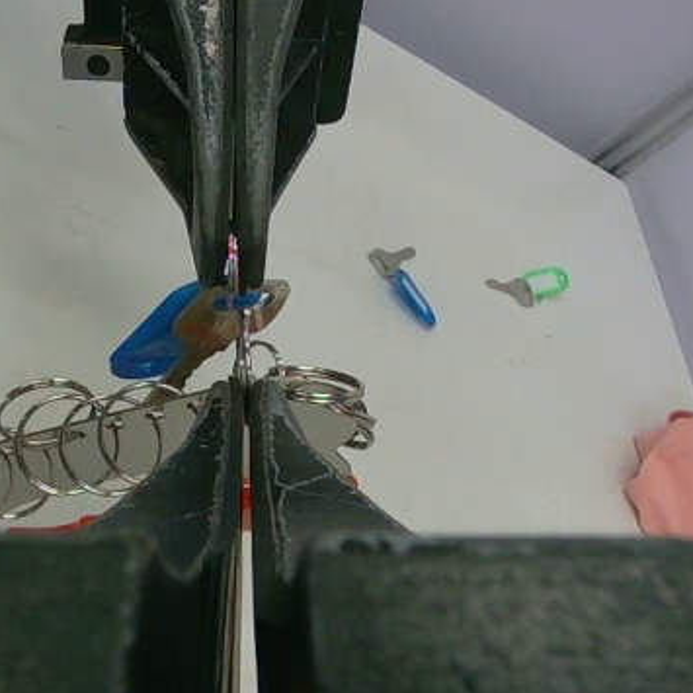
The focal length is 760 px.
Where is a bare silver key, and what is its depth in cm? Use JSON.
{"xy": [518, 287], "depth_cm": 62.7}
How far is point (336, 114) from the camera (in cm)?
21.2
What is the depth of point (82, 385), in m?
0.37
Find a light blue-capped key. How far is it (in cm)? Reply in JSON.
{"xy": [387, 262], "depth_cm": 54.5}
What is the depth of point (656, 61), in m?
0.81
